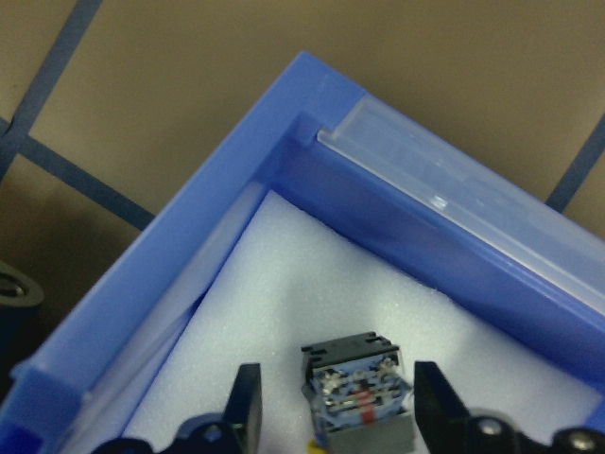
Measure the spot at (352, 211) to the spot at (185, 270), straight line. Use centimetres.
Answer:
My estimate is 7.7 centimetres.
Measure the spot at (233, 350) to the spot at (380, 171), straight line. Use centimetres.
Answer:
My estimate is 10.0 centimetres.
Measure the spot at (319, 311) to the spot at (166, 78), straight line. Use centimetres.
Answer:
My estimate is 12.8 centimetres.
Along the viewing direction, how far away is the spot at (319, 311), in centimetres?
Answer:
It's 19.0 centimetres away.
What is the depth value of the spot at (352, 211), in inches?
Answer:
The camera is 6.7 inches from the spot at (352, 211).
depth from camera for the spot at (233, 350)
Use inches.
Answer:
It's roughly 7.5 inches from the lens.
